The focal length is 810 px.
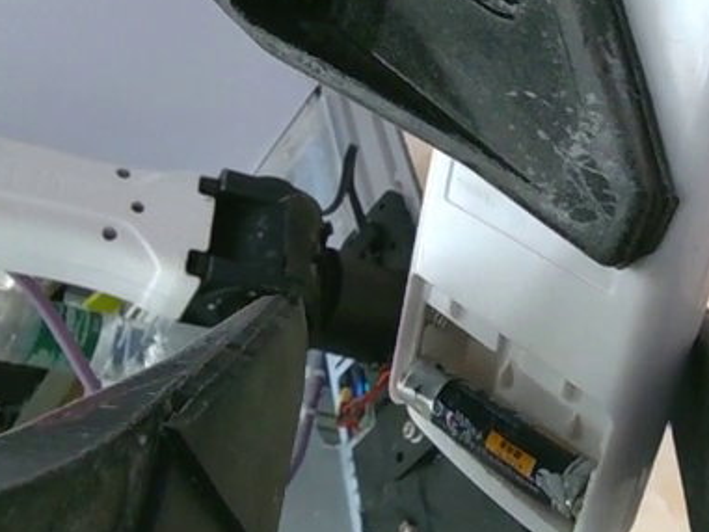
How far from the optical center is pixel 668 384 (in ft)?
0.38

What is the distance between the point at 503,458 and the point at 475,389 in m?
0.01

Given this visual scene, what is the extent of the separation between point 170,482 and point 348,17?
0.08 metres

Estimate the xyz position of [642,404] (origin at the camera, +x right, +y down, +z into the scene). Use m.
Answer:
(0.043, 0.021, 0.115)

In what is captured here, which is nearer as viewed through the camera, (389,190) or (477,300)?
(477,300)

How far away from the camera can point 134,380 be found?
0.11 metres

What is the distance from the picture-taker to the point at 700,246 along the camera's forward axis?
0.10m

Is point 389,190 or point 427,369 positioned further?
point 389,190

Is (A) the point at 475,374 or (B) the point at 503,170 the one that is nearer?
(B) the point at 503,170

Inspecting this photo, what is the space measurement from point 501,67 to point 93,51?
2.146 ft

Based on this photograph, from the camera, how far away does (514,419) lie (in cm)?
13.7

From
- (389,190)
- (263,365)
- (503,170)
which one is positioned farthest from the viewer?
(389,190)

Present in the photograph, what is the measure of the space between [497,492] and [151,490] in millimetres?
69

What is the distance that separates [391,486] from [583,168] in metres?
0.41

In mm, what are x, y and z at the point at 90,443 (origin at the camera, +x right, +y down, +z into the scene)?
(-26, 17, 87)

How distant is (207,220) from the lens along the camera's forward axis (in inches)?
17.02

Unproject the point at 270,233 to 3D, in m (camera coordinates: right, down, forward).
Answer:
(-0.042, -0.018, 0.443)

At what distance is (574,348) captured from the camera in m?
0.12

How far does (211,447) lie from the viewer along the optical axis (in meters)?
0.11

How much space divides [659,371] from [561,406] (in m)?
0.02

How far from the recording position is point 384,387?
0.52 meters

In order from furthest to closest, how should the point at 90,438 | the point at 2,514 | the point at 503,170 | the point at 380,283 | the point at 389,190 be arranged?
the point at 389,190, the point at 380,283, the point at 503,170, the point at 90,438, the point at 2,514

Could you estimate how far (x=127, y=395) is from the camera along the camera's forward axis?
0.10 m
